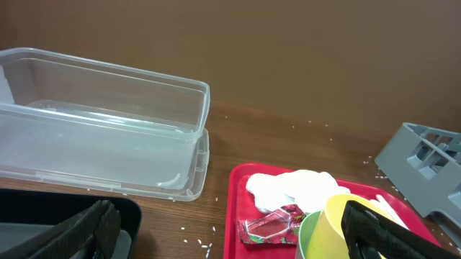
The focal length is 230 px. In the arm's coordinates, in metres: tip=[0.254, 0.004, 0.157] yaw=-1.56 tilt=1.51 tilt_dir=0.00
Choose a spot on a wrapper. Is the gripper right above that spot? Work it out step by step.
Wrapper: at (270, 224)
Spot straight below the gripper: below the image
Offset right in the image: about 0.085 m
Offset up in the image: about 0.127 m
Image right, in the arm's axes = (cos(yaw), sin(yaw)) = (cos(-1.56), sin(-1.56)) = (0.011, -1.000)
Image up, in the arm's axes = (-sin(yaw), cos(yaw)) = (1.000, 0.011)
Move = offset right * image right + offset up * image up = 0.085 * (0.011, -1.000) + 0.127 * (1.000, 0.011) = (0.128, -0.084) m
Target = tip + move = (0.254, 0.004) + (0.128, -0.084) = (0.382, -0.080) m
Length of the move = sqrt(0.128^2 + (-0.084)^2) = 0.153 m
Lined up (within 0.02 m)? 0.153 >= 0.02, so no
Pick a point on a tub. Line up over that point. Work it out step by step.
Tub: at (101, 122)
Spot straight below the gripper: below the image
Offset right in the image: about -0.124 m
Offset up in the image: about 0.151 m
Image right, in the arm's axes = (cos(yaw), sin(yaw)) = (cos(-1.56), sin(-1.56)) = (0.011, -1.000)
Image up, in the arm's axes = (-sin(yaw), cos(yaw)) = (1.000, 0.011)
Move = offset right * image right + offset up * image up = -0.124 * (0.011, -1.000) + 0.151 * (1.000, 0.011) = (0.150, 0.126) m
Target = tip + move = (0.254, 0.004) + (0.150, 0.126) = (0.404, 0.130) m
Length of the move = sqrt(0.150^2 + 0.126^2) = 0.196 m
Lined up already (within 0.02 m)? 0.196 >= 0.02, so no
